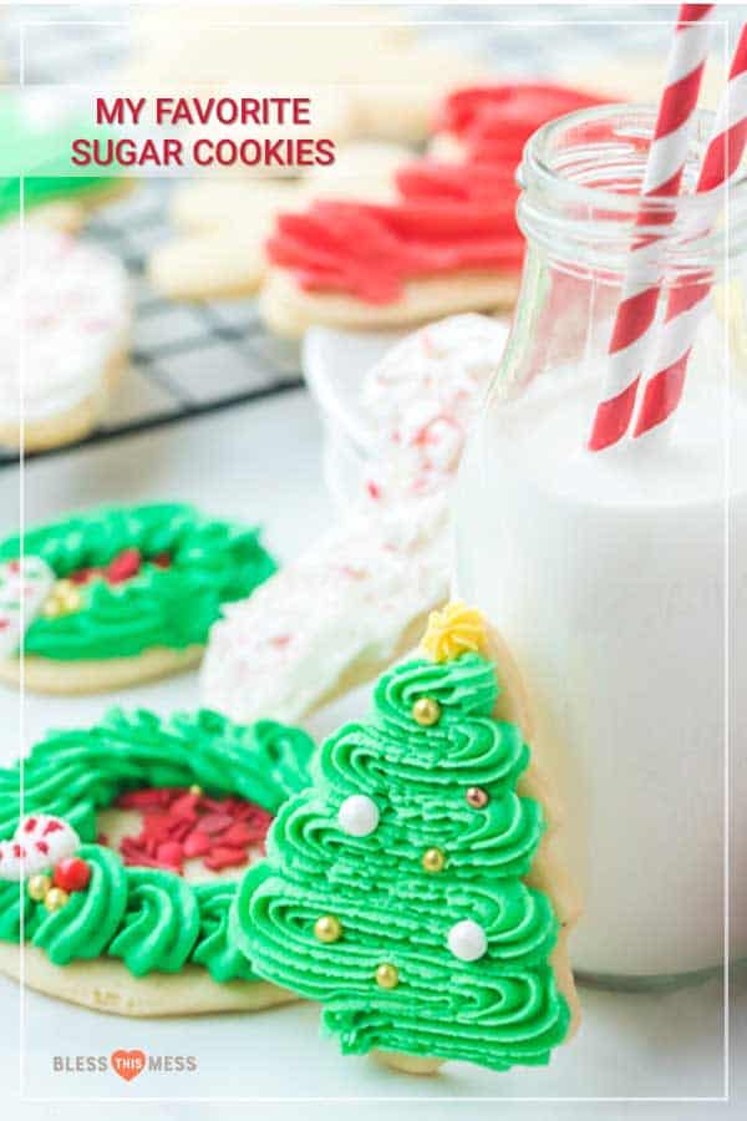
### Along the camera's optical axis, how much farther is point column 4, row 618 than the christmas tree cookie near column 422, row 870? Measure in inches. Number only.
5.3

### At what distance from the camera does point column 577, row 592 appear? Measure in inches. Number only.
21.9

### Please tell me the depth of the yellow frosting star as seen from the camera. Measure in inches. Number only.
21.8

### Point column 548, row 231 vs point column 323, row 229: is the first one farther from the camera? True or false?
false

### How far is point column 4, row 618 located from the yellow frosting star near column 453, row 632? Measure in inches. Number only.
7.2

### Distance from the christmas tree cookie near column 422, row 870 to point column 577, row 592? Measure in inches. Number only.
2.6

